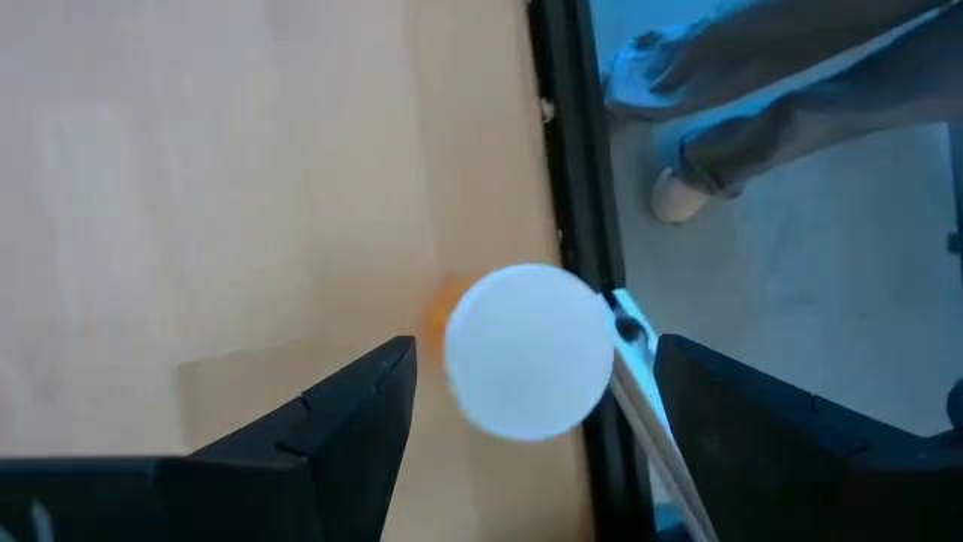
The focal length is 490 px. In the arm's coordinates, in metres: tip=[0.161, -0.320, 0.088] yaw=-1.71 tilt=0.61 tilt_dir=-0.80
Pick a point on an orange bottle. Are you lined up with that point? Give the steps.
Orange bottle: pixel (525, 350)
Going straight down, the gripper lands at: (508, 359)
Offset right in the image ≈ 0.005 m
Offset up in the image ≈ 0.002 m
Image right, in the arm's axes = (cos(yaw), sin(yaw)) = (cos(-1.71), sin(-1.71)) = (-0.139, -0.990)
Image up, in the arm's axes = (-sin(yaw), cos(yaw)) = (0.990, -0.139)
Move = offset right * image right + offset up * image up = 0.005 * (-0.139, -0.990) + 0.002 * (0.990, -0.139) = (0.001, -0.005) m
Target = tip + move = (0.161, -0.320) + (0.001, -0.005) = (0.162, -0.325) m
Length of the move = sqrt(0.001^2 + (-0.005)^2) = 0.005 m
Lined up (within 0.02 m)? 0.005 < 0.02, so yes
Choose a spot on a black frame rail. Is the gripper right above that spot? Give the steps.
Black frame rail: pixel (580, 226)
Going straight down, the gripper lands at: (508, 359)
Offset right in the image ≈ 0.059 m
Offset up in the image ≈ 0.050 m
Image right, in the arm's axes = (cos(yaw), sin(yaw)) = (cos(-1.71), sin(-1.71)) = (-0.139, -0.990)
Image up, in the arm's axes = (-sin(yaw), cos(yaw)) = (0.990, -0.139)
Move = offset right * image right + offset up * image up = 0.059 * (-0.139, -0.990) + 0.050 * (0.990, -0.139) = (0.041, -0.065) m
Target = tip + move = (0.161, -0.320) + (0.041, -0.065) = (0.202, -0.385) m
Length of the move = sqrt(0.041^2 + (-0.065)^2) = 0.077 m
Lined up (within 0.02 m)? 0.077 >= 0.02, so no
